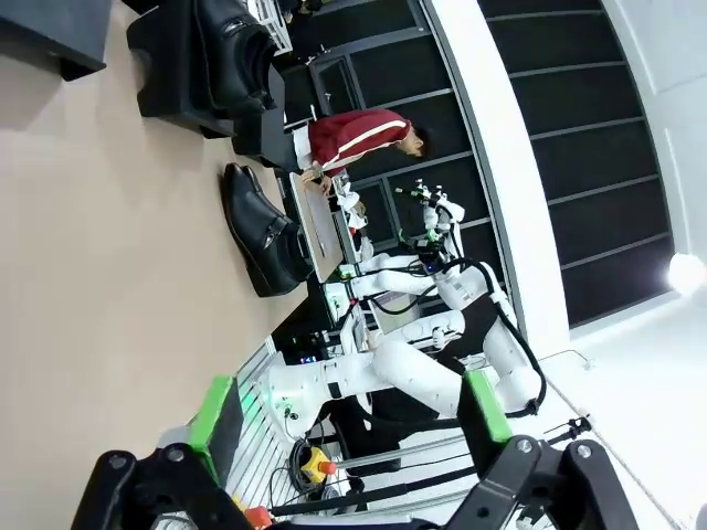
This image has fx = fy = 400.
The point at [650, 159] or the point at [51, 465], which one's closer?
=> point at [51, 465]
Which is closer to where the photo was taken from, the point at [53, 334] or the point at [128, 210]?
=> point at [53, 334]
depth of the point at [431, 80]
(Unit: m)
=> 4.43
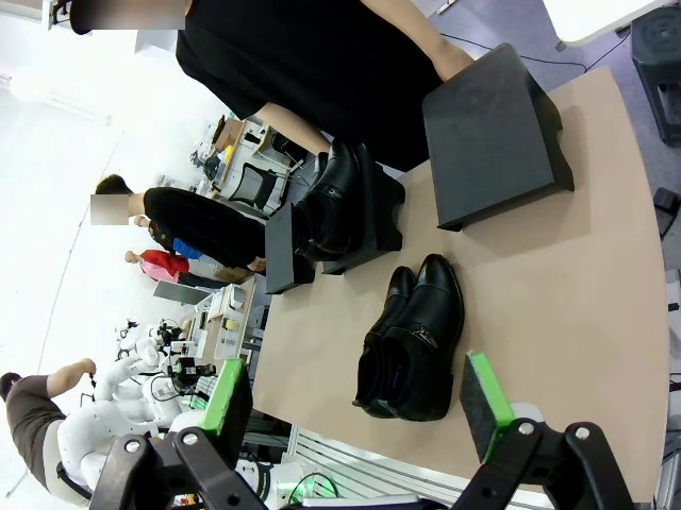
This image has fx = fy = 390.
Which is closer to where the photo was taken from, the point at [499, 243] or the point at [169, 257]?
=> point at [499, 243]
depth of the point at [79, 232]
(Unit: m)
=> 3.98
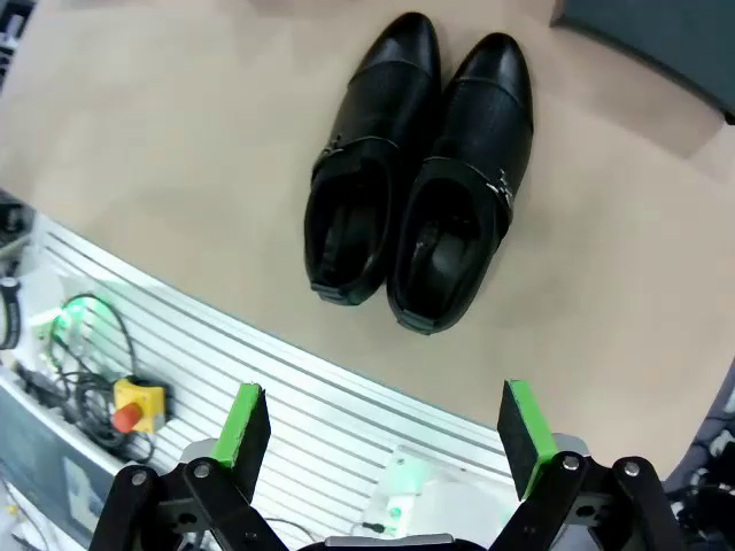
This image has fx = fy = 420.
Which is closer to where the photo was taken from, the point at [118, 21] or the point at [308, 263]?
=> point at [308, 263]
depth of the point at [388, 350]
(Unit: m)
=> 0.39
